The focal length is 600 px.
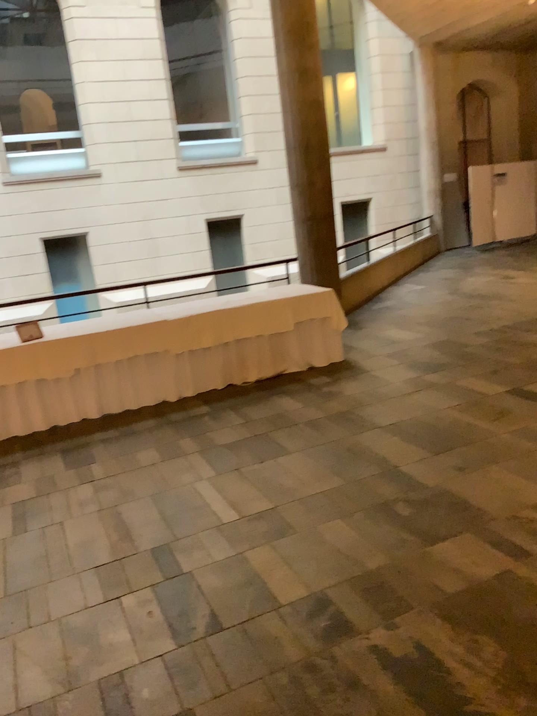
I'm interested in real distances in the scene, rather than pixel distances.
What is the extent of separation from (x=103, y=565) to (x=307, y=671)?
1212 millimetres

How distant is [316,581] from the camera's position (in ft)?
8.29

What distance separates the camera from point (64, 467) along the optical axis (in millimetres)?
4113

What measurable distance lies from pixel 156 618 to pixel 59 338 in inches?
122

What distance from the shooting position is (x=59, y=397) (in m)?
4.97

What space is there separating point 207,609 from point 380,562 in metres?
0.77

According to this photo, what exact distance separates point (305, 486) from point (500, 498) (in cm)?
104

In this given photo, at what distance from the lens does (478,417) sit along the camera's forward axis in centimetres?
409

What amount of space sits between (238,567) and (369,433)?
5.38ft

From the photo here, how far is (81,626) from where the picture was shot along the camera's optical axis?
242 centimetres

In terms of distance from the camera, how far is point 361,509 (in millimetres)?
3064

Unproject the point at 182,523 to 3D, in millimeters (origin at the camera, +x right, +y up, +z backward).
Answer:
(-450, -911, -3146)

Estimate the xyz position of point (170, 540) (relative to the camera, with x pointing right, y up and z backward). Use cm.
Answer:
(-48, -95, -299)

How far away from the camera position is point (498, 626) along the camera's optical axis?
2135 millimetres

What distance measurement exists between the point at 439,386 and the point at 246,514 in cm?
228

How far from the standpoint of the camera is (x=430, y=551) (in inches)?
103

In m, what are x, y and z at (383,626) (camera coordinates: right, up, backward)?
(0.43, -1.02, -2.21)

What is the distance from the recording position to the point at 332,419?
14.4ft
